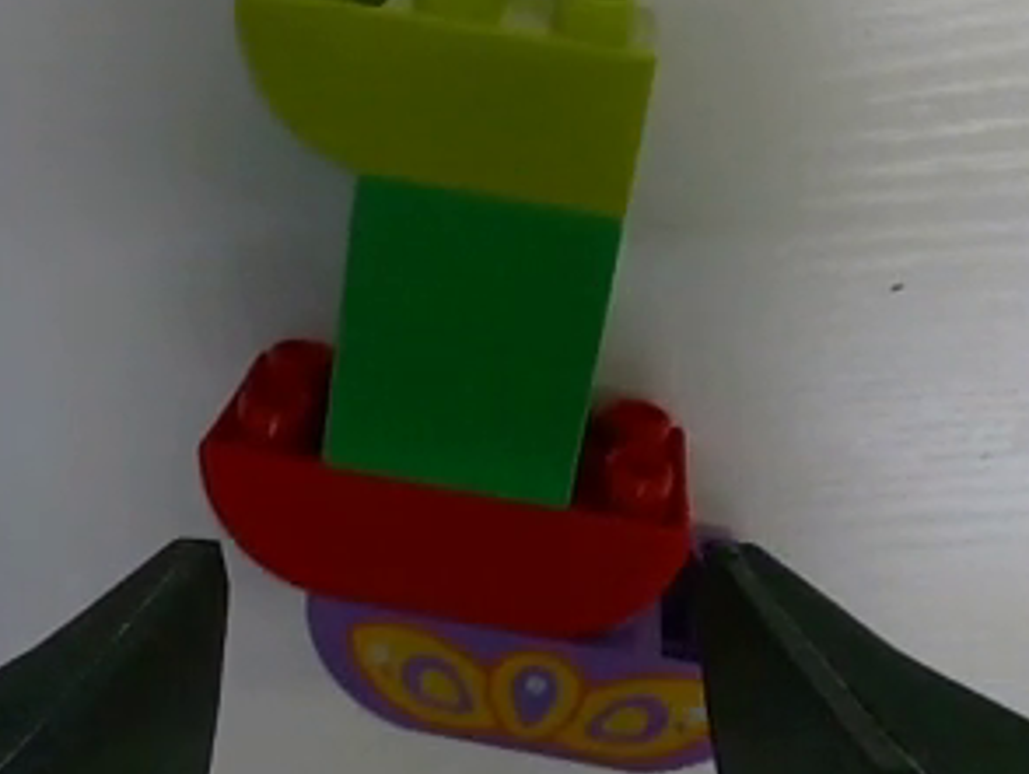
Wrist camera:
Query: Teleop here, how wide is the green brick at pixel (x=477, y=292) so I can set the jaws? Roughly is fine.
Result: 3 cm
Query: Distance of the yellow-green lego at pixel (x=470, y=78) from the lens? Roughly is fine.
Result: 15 cm
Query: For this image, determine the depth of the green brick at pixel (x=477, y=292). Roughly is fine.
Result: 16 cm
